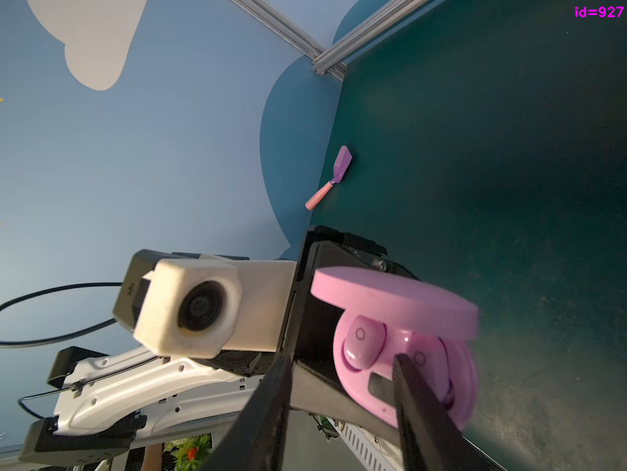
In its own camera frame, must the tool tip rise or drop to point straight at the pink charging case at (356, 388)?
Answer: Down
